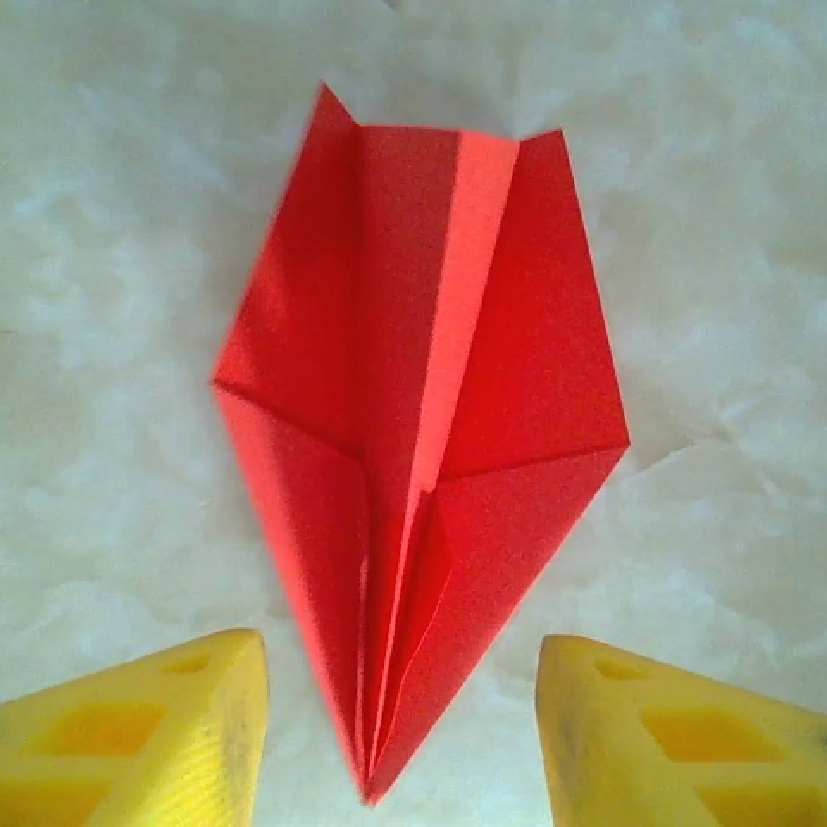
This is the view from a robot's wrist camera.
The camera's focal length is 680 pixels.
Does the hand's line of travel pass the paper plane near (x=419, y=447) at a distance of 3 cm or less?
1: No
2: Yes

2

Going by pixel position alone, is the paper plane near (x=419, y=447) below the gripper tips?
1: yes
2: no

2

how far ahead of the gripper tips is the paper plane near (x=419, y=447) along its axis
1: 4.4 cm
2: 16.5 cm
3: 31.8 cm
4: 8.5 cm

4

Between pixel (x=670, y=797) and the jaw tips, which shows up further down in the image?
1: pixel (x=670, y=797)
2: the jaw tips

1

